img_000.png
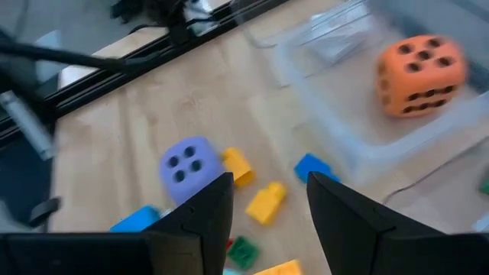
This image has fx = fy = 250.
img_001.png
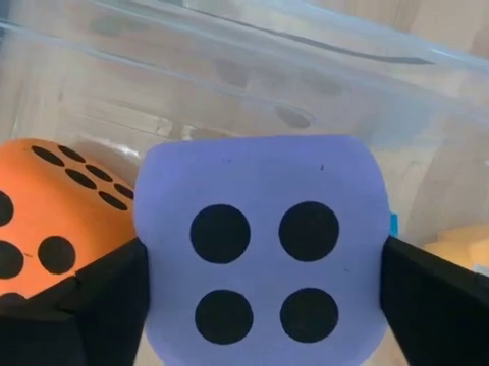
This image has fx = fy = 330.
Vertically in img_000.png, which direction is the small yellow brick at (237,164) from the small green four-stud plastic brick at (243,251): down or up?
up
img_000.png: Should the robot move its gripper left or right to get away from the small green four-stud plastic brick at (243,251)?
right
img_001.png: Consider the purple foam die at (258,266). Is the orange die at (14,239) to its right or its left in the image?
left
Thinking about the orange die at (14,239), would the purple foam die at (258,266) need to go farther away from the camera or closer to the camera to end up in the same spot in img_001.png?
farther
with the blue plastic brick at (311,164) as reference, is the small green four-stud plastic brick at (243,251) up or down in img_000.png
down
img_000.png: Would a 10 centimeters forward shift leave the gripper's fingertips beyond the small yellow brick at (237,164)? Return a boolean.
False
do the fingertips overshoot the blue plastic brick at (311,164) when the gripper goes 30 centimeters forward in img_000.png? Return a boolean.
True
